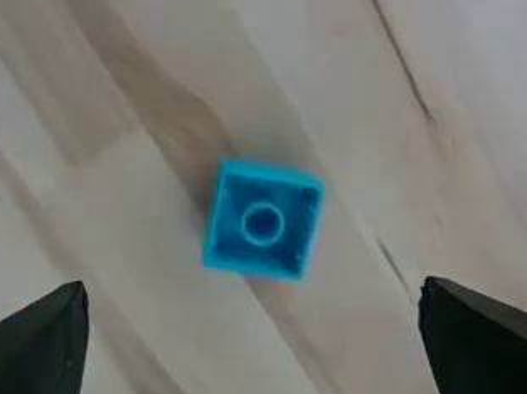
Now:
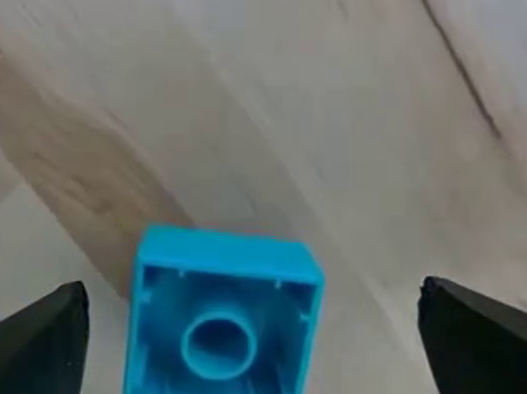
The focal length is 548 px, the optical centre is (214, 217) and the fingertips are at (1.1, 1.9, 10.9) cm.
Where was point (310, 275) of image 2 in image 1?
[317, 185]
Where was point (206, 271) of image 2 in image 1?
[260, 181]
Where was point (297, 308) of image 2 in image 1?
[308, 204]
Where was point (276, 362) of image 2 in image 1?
[293, 235]
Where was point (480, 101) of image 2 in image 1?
[420, 93]
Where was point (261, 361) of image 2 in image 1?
[286, 234]
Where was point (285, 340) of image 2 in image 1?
[300, 222]
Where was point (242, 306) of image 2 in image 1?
[276, 208]
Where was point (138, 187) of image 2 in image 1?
[213, 134]
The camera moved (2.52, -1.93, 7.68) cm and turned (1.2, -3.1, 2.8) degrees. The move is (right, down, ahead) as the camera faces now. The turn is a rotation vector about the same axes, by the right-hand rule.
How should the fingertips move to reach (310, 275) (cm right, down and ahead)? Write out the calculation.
In image 1: (317, 185)
Lens distortion: small
Corrected for the turn = (317, 185) rotated by (-1.2, 3.1, -2.8) degrees = (346, 190)
Disparity in y = 190 - 275 = -85 px
Pixels from centre = 190 - 217 = -27 px
Depth = (focal length * move down - pixels from centre * move ahead) / disparity = (548 * (-1.93) - (-27) * 7.68) / (-85) = (-1057.64 - (-207.36)) / (-85) = -850.28 / (-85) = 10.0 cm
Right of the camera = (x - centre x) * depth / focal length = (310 - 214) * 10.0 / 548 = 1.8 cm
Down from the camera = (y - centre y) * depth / focal length = (275 - 217) * 10.0 / 548 = 1.1 cm
Offset = (right, down, depth) - fingertips = (1.8, 1.1, 10.0) - (1.1, 1.9, 10.9) = (0.7, -0.8, -0.9) cm
If I closed now, would that point be between the fingertips? maybe
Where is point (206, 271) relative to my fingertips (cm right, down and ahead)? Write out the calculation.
In image 1: (260, 181)
Lens distortion: small
Corrected for the turn = (260, 181) rotated by (-1.2, 3.1, -2.8) degrees = (288, 189)
Disparity in x = 288 - 206 = 82 px
Pixels from centre = 288 - 214 = 74 px
Depth = (focal length * move right - pixels from centre * move ahead) / disparity = (548 * 2.52 - 74 * 7.68) / 82 = (1380.96 - 568.32) / 82 = 812.64 / 82 = 9.9 cm
Right of the camera = (x - centre x) * depth / focal length = (206 - 214) * 9.9 / 548 = -0.1 cm
Down from the camera = (y - centre y) * depth / focal length = (271 - 217) * 9.9 / 548 = 1.0 cm
Offset = (right, down, depth) - fingertips = (-0.1, 1.0, 9.9) - (1.1, 1.9, 10.9) = (-1.2, -0.9, -1.0) cm
If I closed now, would that point be between the fingertips? maybe
